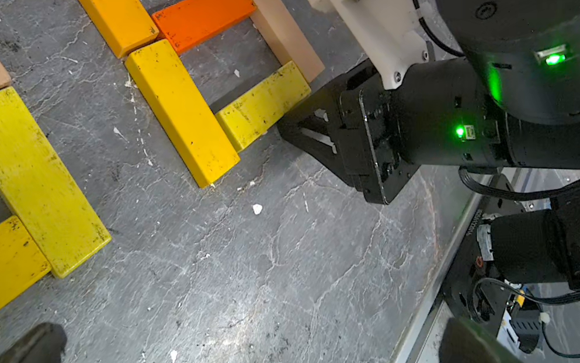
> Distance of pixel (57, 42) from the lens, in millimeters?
211 mm.
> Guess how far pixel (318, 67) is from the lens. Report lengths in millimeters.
Roughly 330 mm.
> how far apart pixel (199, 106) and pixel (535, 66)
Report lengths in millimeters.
181 mm or so.
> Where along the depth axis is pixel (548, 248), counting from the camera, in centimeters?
It's 38.0 cm away.
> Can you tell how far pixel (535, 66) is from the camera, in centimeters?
Looks like 13.1 cm.
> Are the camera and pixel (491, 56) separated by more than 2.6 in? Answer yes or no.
Yes.
